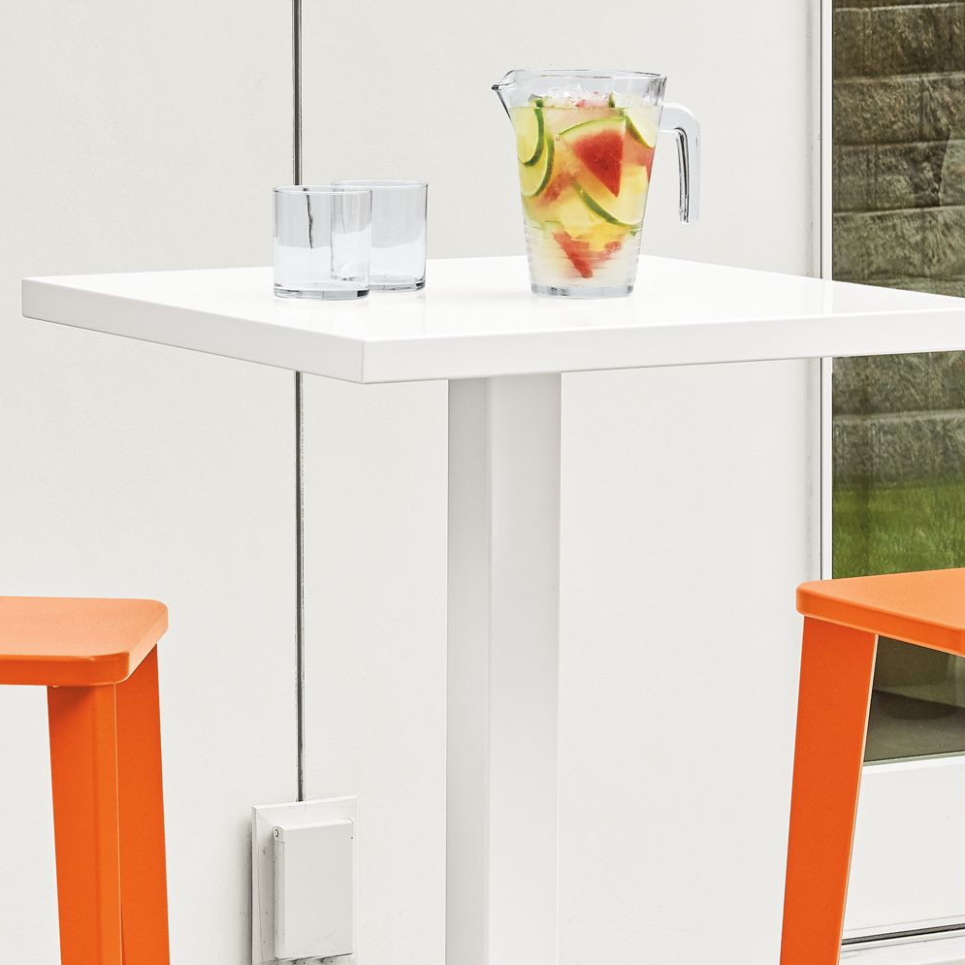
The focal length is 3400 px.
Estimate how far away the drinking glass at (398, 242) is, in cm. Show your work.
Edge pixels: (399, 182), (397, 290)
Actual size ≈ 7.6 cm
Apparent size = √((399 - 397)² + (290 - 182)²) = 108 px
Distance from the camera = focal length × actual size / apparent size = 3400 × 7.6 / 108 = 239.3 cm
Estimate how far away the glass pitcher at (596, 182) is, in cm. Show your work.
Edge pixels: (596, 70), (596, 296)
Actual size ≈ 15.7 cm
Apparent size = 296 - 70 = 226 px
Distance from the camera = focal length × actual size / apparent size = 3400 × 15.7 / 226 = 236.2 cm
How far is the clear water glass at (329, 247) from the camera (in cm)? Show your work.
Edge pixels: (326, 185), (326, 298)
Actual size ≈ 7.9 cm
Apparent size = 298 - 185 = 113 px
Distance from the camera = focal length × actual size / apparent size = 3400 × 7.9 / 113 = 237.7 cm
